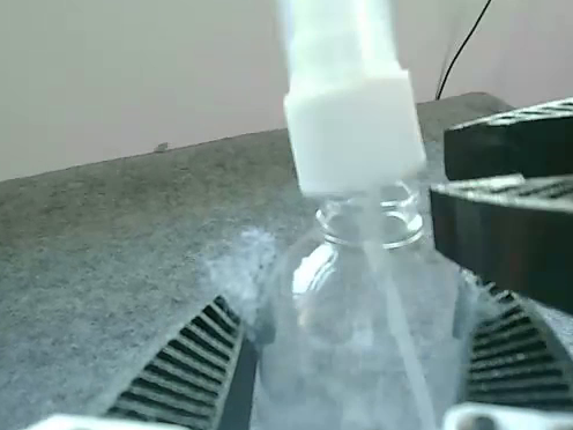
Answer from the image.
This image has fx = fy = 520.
<question>Can you estimate how far the surface at (30, 279) is from the bottle at (341, 370)?
A. 284 mm
B. 572 mm</question>
<answer>A</answer>
<question>Can you estimate how far the surface at (556, 50) is from the surface at (158, 250)?
A. 719 mm
B. 159 mm
C. 338 mm</question>
<answer>A</answer>
<question>Can you estimate how far the surface at (65, 200) is from the surface at (99, 173)?
A. 49 mm
B. 14 mm
C. 26 mm</question>
<answer>A</answer>
